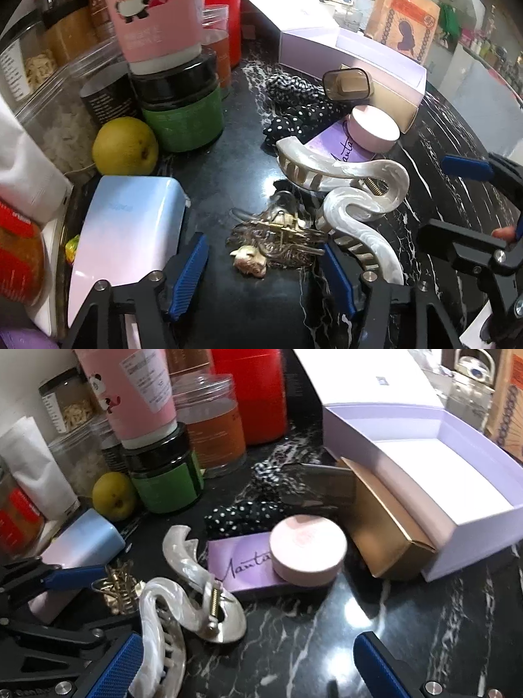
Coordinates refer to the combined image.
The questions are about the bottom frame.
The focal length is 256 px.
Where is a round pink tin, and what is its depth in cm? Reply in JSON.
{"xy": [307, 549], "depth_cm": 15.6}
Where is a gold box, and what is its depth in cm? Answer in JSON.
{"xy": [386, 539], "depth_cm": 14.6}
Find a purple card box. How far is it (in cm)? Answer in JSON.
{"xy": [241, 566], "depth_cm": 18.2}
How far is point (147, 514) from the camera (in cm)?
26.8
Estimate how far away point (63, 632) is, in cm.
11.0
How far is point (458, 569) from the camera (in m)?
0.164
